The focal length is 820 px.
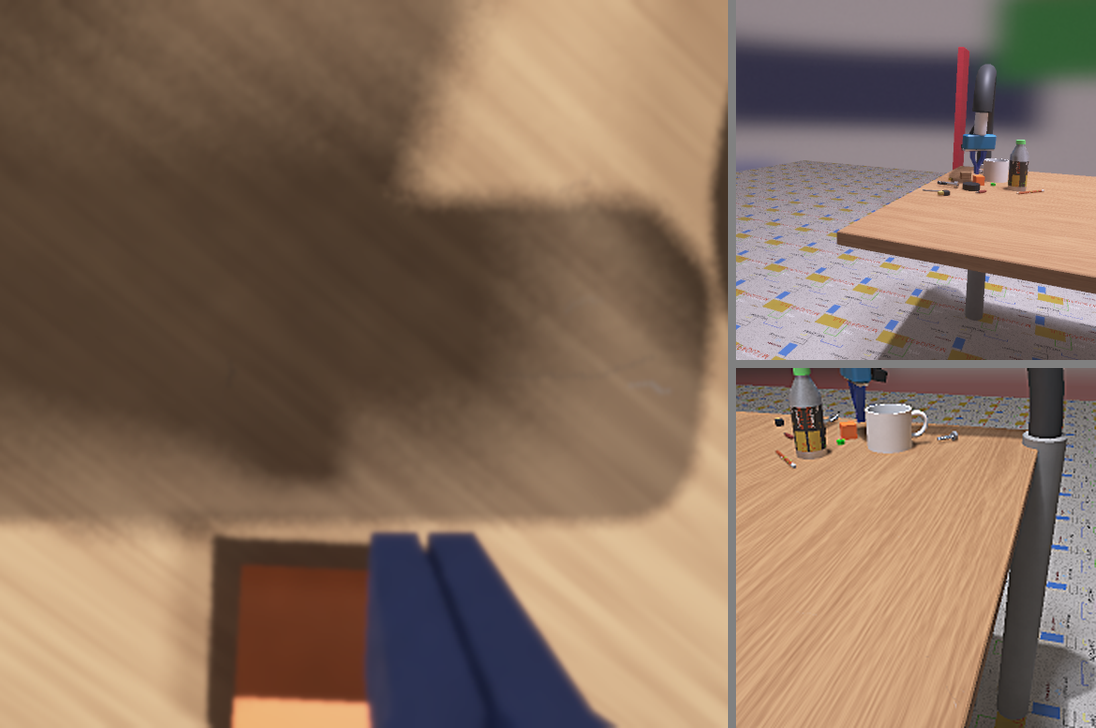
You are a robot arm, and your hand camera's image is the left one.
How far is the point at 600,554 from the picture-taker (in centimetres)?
12.6

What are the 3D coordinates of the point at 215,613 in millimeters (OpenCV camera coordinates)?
(-22, 38, 121)

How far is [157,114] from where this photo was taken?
10.4 centimetres

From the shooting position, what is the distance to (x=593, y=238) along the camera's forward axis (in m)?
0.115

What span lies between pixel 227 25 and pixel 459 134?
0.033 m

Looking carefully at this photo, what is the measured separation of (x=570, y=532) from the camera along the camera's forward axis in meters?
0.125

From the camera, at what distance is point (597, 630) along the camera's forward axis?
0.424ft

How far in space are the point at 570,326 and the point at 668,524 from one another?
0.111 feet

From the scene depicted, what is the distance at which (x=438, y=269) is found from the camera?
11.3 cm

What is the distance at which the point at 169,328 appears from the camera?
4.35 inches

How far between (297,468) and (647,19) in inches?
2.93

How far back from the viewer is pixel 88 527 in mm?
116

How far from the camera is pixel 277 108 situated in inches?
4.15

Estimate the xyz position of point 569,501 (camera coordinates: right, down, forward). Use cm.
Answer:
(2.9, 2.0, 12.4)

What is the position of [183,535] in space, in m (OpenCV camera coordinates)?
(-0.027, 0.025, 0.118)
